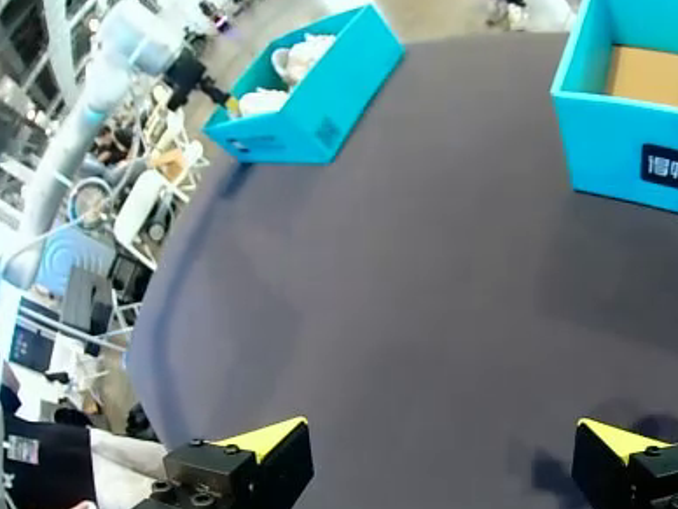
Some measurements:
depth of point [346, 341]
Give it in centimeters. 45
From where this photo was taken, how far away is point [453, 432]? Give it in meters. 0.31
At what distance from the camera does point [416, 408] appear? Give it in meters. 0.35
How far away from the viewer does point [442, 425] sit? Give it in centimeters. 32
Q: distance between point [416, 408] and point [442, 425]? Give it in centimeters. 4
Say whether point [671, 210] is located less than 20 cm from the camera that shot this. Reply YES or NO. NO
